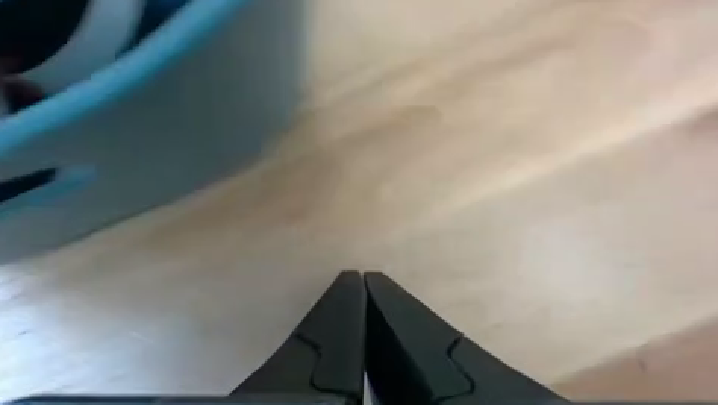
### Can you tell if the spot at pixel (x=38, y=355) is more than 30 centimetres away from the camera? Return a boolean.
False

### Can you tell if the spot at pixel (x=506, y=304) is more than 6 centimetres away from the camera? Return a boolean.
True

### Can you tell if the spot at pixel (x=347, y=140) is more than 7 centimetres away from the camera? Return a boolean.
True

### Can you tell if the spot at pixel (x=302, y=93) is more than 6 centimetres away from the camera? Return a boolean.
True

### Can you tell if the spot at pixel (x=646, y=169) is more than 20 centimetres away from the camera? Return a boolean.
False

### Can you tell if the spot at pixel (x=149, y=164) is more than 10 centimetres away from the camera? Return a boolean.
False

